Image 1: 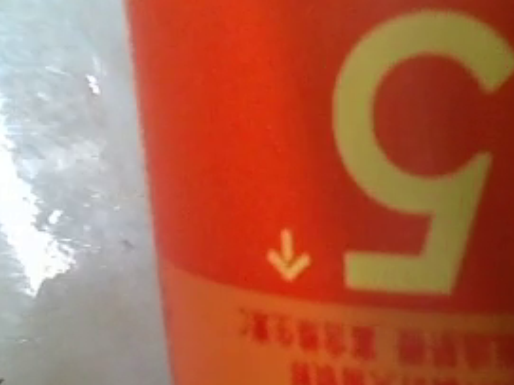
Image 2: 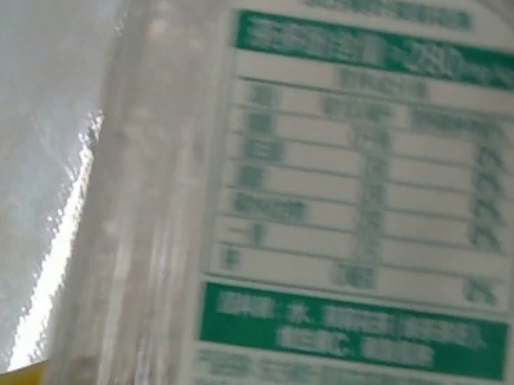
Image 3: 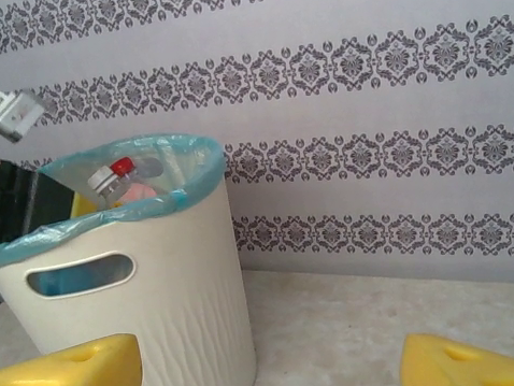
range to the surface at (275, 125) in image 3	64.6 cm
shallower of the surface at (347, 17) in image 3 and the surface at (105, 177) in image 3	The surface at (105, 177) in image 3
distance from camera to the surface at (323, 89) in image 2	6.2 cm
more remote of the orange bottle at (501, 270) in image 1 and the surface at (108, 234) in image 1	The surface at (108, 234) in image 1
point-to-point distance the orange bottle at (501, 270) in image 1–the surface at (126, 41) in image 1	6.8 cm
